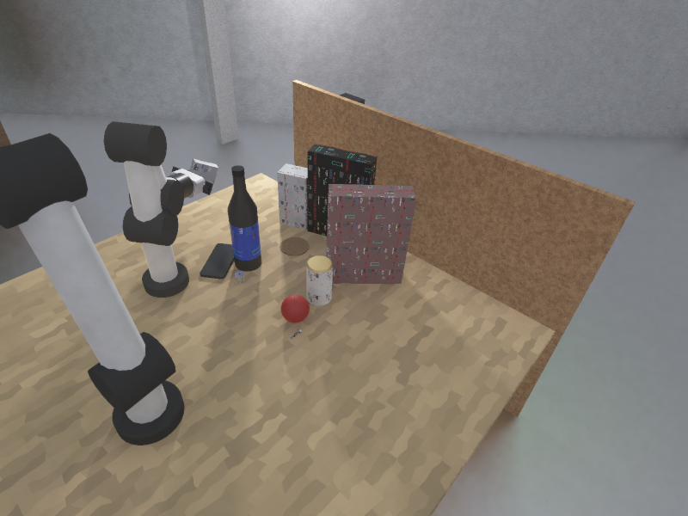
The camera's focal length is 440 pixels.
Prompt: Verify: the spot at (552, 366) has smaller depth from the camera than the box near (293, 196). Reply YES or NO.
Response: NO

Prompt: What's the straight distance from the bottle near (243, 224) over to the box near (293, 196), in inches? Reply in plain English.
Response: The box near (293, 196) lies at a distance from the bottle near (243, 224) of about 9.9 inches.

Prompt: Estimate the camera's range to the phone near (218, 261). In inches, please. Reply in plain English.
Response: Along the camera's viewing axis, the phone near (218, 261) is 49.2 inches out.

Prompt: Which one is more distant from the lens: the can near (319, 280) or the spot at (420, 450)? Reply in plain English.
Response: For the can near (319, 280) versus the spot at (420, 450), the deeper object is the can near (319, 280).

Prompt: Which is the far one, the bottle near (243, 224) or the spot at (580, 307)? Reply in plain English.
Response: Between the bottle near (243, 224) and the spot at (580, 307), the more distant from the lens is the spot at (580, 307).

